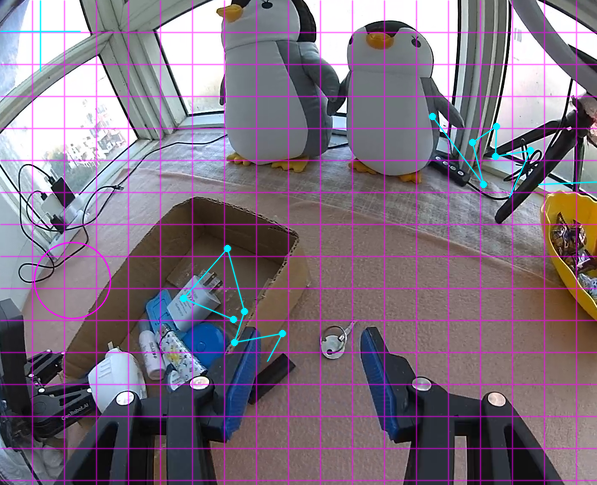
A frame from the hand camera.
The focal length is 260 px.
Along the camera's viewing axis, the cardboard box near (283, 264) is 195 mm out.
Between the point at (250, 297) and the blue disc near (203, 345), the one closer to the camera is the blue disc near (203, 345).
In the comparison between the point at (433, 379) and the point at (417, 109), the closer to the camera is the point at (433, 379).
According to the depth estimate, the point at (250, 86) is 315 mm from the camera.
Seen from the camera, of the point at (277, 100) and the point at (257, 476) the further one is the point at (277, 100).
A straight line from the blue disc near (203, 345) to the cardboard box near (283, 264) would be 108 mm long.
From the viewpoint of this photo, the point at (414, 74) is 227 mm away.
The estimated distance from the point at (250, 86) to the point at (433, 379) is 402 mm.
